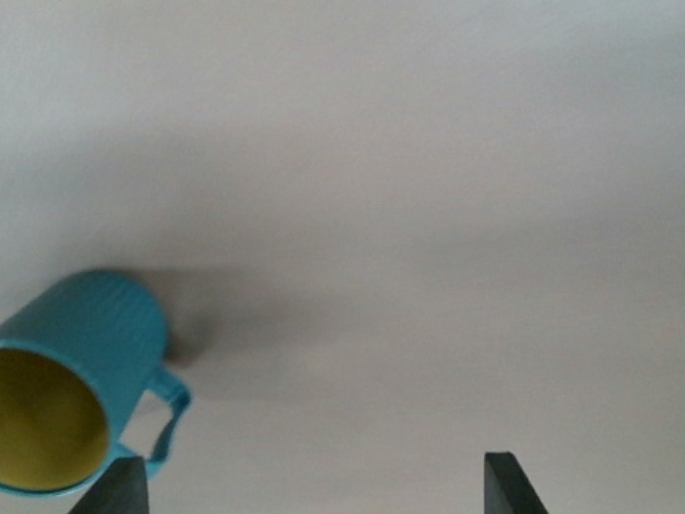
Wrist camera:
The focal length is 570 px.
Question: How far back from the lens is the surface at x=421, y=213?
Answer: 33 cm

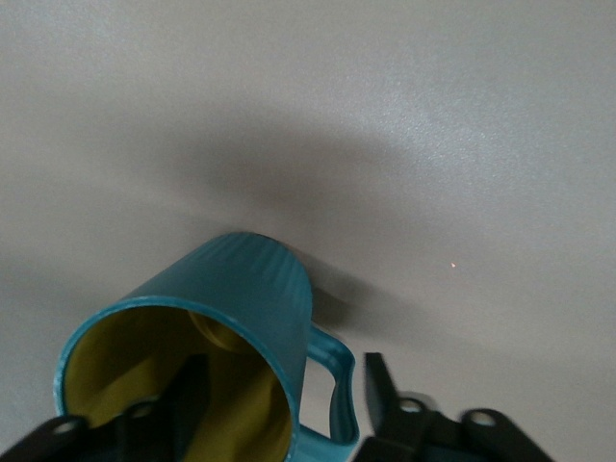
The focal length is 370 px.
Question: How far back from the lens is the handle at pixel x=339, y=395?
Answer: 18 cm

